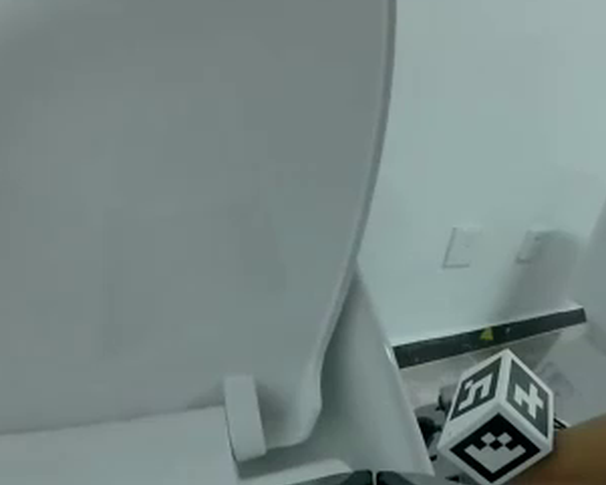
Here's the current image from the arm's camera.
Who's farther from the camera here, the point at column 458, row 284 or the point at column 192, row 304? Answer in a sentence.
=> For the point at column 458, row 284 versus the point at column 192, row 304, the deeper object is the point at column 458, row 284.
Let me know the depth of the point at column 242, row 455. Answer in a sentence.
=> The z-distance from the camera to the point at column 242, row 455 is 11.4 centimetres.
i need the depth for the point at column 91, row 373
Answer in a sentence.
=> The z-distance from the camera to the point at column 91, row 373 is 12.0 centimetres.
